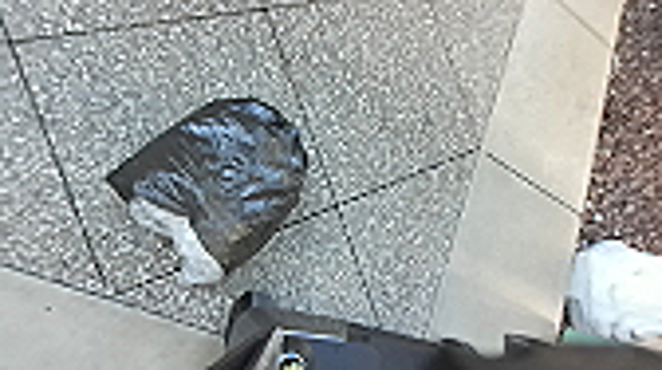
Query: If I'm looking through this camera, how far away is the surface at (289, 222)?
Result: 92.5 cm
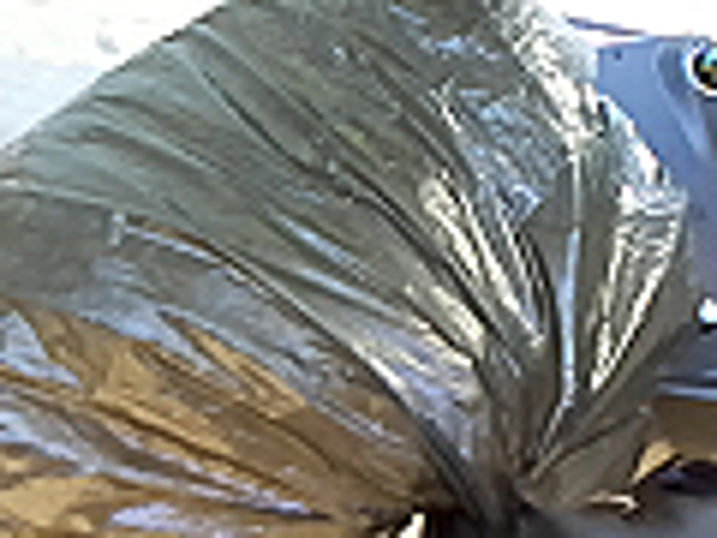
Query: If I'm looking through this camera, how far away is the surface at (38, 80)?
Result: 71.7 cm
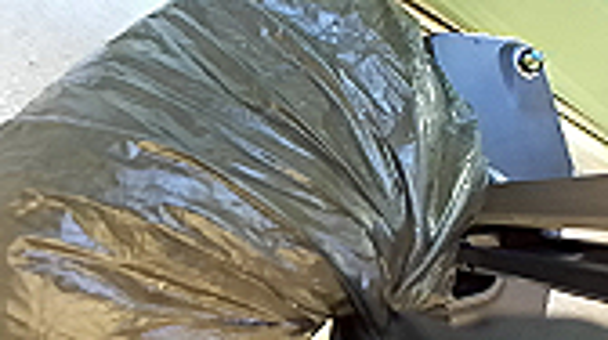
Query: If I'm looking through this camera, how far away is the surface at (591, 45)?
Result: 91.4 cm
